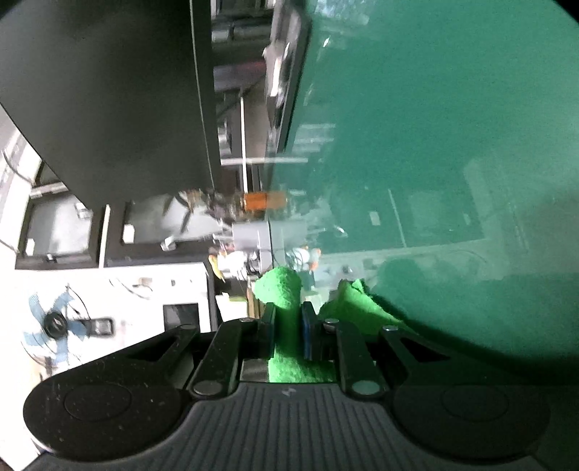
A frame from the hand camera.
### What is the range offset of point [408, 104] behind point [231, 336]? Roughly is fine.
Roughly 21 mm.

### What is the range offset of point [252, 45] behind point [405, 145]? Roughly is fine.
Roughly 216 mm.

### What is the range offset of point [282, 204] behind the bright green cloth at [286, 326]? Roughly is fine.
Roughly 321 mm.

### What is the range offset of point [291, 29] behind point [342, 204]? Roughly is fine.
Roughly 32 mm.

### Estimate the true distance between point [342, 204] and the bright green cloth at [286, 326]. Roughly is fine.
Roughly 110 mm.

